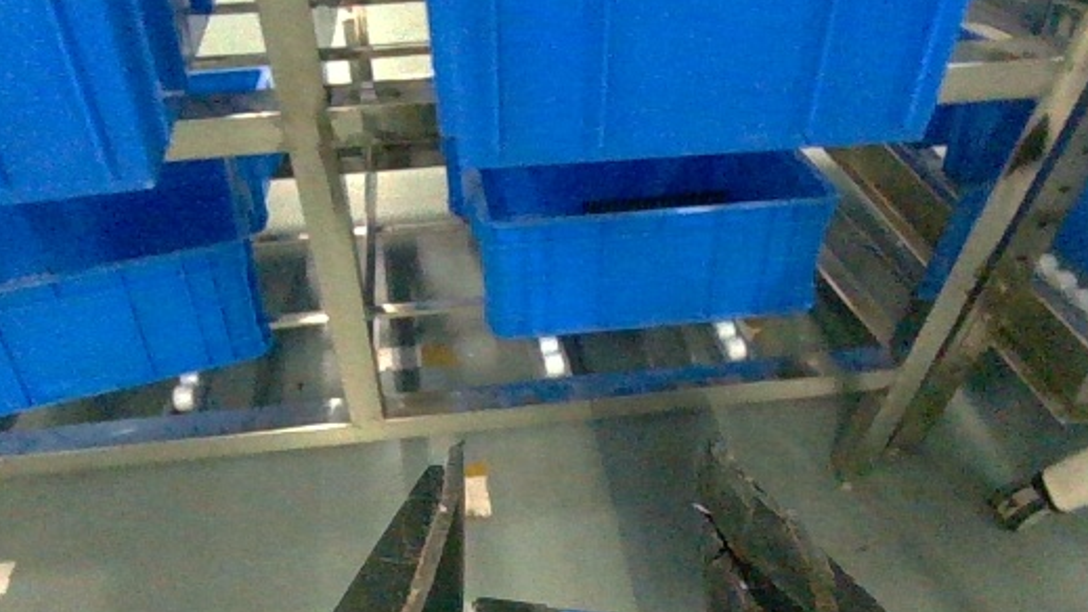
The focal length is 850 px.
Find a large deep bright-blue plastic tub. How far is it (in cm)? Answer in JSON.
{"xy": [688, 237], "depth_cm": 98.7}
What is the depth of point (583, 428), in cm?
126.4
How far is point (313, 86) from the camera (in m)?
0.648
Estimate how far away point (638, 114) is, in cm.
53.0
